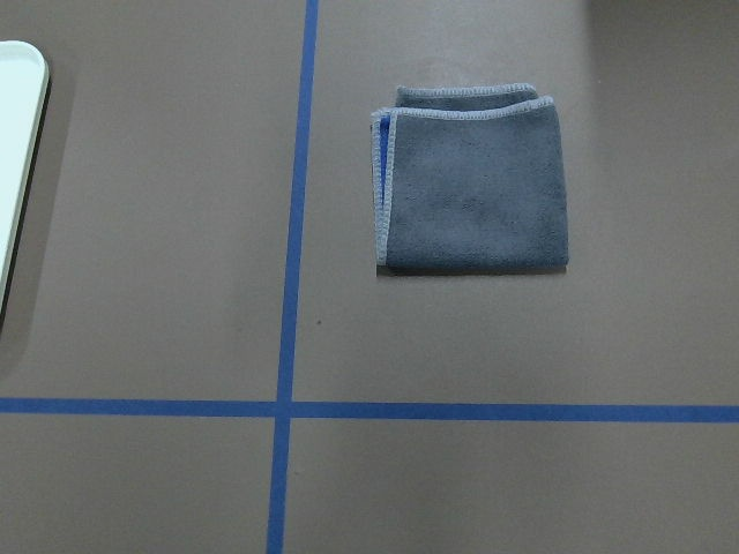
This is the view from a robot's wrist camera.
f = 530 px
### the camera and the surface at 579,119 more than 90 centimeters apart? Return a boolean.
False

### Now find how far the surface at 365,410 is from the surface at 172,366. Roughly is fine.
13 centimeters

### Compute the depth of the surface at 82,184 in camera coordinates. Roughly is fine.
40 centimeters

### The surface at 650,81 is how far from the camera? Roughly is fine.
38 centimeters

